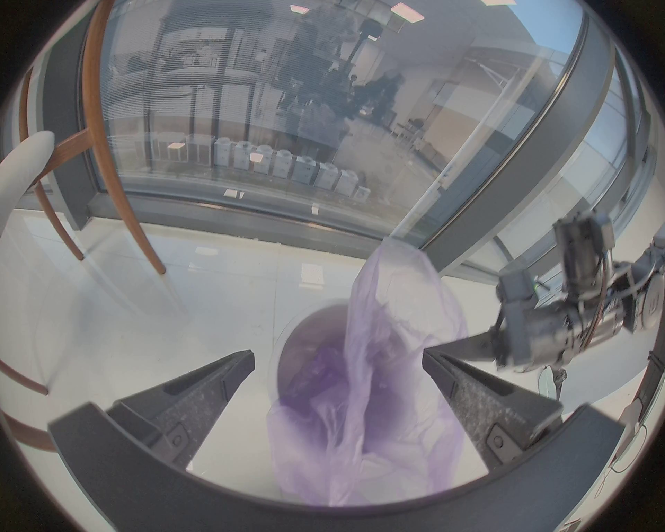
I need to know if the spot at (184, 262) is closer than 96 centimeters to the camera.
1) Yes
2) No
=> 1)
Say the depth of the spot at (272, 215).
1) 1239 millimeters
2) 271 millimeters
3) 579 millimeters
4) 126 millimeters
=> 3)
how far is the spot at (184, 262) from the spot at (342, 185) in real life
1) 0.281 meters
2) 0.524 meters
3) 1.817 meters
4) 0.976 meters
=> 2)
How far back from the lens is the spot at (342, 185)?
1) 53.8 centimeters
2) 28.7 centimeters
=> 1)
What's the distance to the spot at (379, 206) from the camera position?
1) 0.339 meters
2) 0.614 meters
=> 2)
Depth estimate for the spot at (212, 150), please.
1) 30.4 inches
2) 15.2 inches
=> 2)
